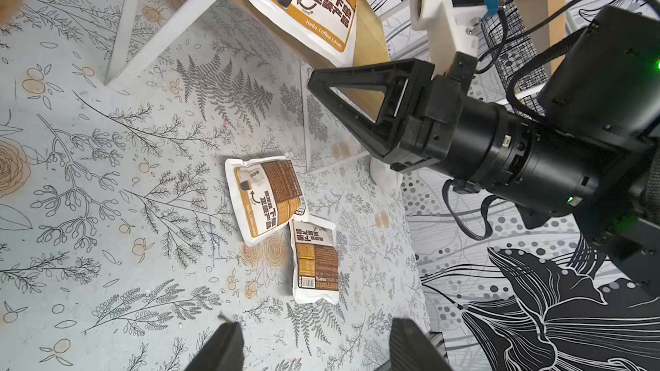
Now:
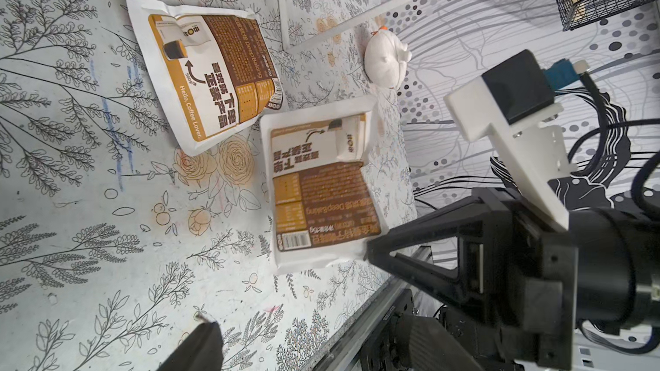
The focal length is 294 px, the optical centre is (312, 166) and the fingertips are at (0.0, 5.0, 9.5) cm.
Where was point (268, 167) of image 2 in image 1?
[294, 248]
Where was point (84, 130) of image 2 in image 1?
[200, 233]
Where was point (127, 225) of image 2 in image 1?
[215, 288]
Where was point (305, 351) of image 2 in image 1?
out of view
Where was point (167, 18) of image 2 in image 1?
[243, 168]
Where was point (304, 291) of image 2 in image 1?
[317, 352]
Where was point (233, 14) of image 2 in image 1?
[277, 159]
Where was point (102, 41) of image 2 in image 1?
[211, 184]
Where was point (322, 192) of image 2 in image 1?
[324, 258]
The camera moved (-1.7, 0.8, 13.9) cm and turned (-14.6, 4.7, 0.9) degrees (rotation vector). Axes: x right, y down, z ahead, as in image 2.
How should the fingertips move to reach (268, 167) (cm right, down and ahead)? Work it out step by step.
Match in image 1: (294, 248)
Lens distortion: small, but non-square pixels can throw off triangulation
Estimated depth ≈ 23.7 cm
Right of the camera = (x - centre x) · depth / focal length = (268 - 312) · 23.7 / 294 = -3.5 cm
Down from the camera = (y - centre y) · depth / focal length = (167 - 166) · 23.7 / 294 = 0.1 cm
From the fingertips = (right, down, depth) - fingertips = (-3.5, 0.1, 23.7) - (0.0, 5.0, 9.5) = (-3.5, -4.9, 14.2) cm
Between the fingers? no
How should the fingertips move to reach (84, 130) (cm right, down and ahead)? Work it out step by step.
Match in image 1: (200, 233)
Lens distortion: small
Corrected for the turn = (200, 233) rotated by (14.6, -4.7, -0.9) degrees = (175, 160)
Parallax in x = 175 - 84 = 91 px
Pixels from centre = 175 - 312 = -137 px
Depth = (focal length · move right - pixels from centre · move ahead) / parallax = (294 · (-1.7) - (-137) · 13.9) / 91 = (-499.8 - (-1904.3)) / 91 = 1404.5 / 91 = 15.4 cm
Right of the camera = (x - centre x) · depth / focal length = (84 - 312) · 15.4 / 294 = -11.9 cm
Down from the camera = (y - centre y) · depth / focal length = (130 - 166) · 15.4 / 294 = -1.9 cm
From the fingertips = (right, down, depth) - fingertips = (-11.9, -1.9, 15.4) - (0.0, 5.0, 9.5) = (-11.9, -6.9, 5.9) cm
Between the fingers? no
